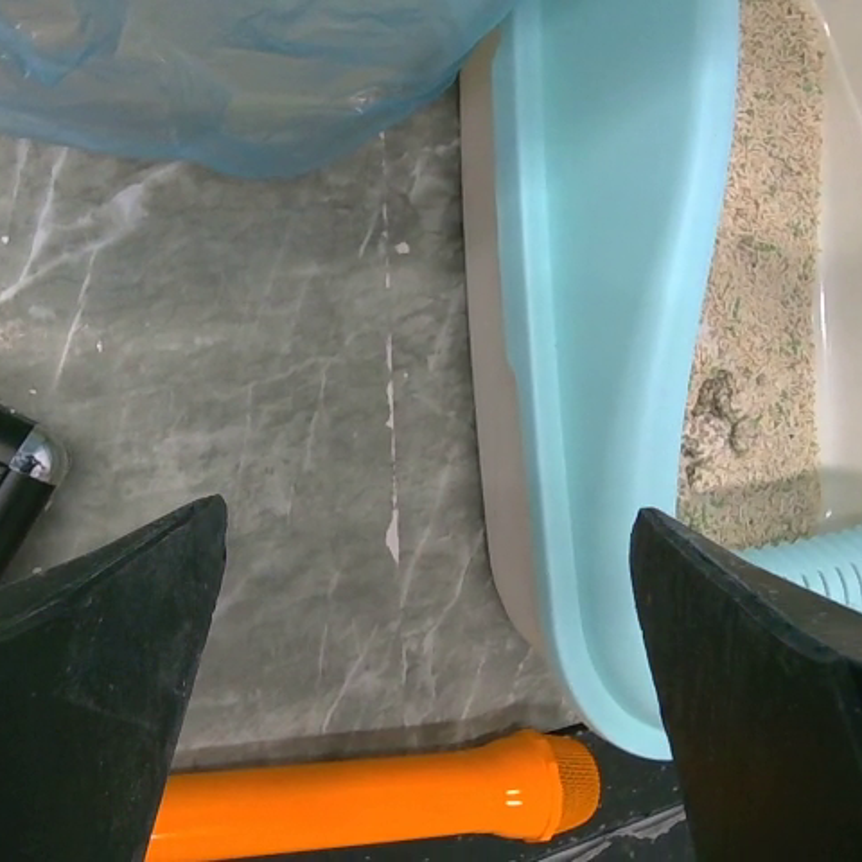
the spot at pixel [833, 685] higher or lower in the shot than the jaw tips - Lower.
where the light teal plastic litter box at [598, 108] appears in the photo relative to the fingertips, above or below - Above.
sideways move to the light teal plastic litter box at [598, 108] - Right: 5.5 cm.
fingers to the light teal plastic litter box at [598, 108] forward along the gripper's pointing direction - 16.7 cm.
